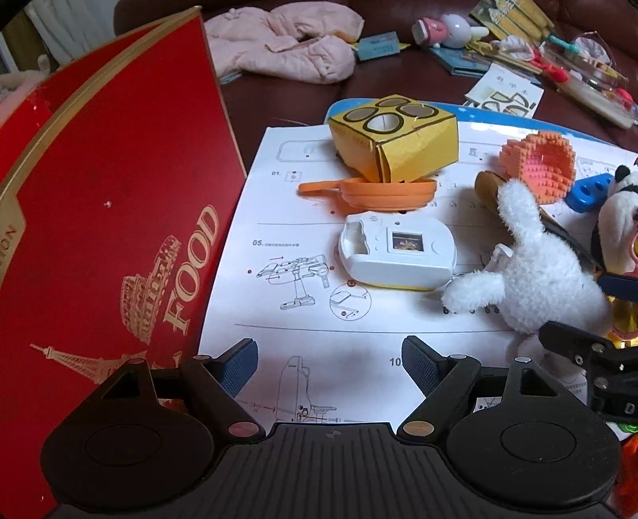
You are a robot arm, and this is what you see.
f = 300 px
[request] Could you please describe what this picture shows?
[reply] A black gripper is held over a printed instruction sheet scattered with small toys and objects, with a large red box on the left and a dark sofa behind.
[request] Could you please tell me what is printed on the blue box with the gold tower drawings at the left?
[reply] The box with the gold tower drawings is actually red, and it has the word "FOOD" printed on it.
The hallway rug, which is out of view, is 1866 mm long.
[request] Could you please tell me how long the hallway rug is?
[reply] The hallway rug is 1866 mm long.
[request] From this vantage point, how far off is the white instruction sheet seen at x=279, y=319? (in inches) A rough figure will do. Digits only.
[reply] 10
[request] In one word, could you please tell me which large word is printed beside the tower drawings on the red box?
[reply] Food
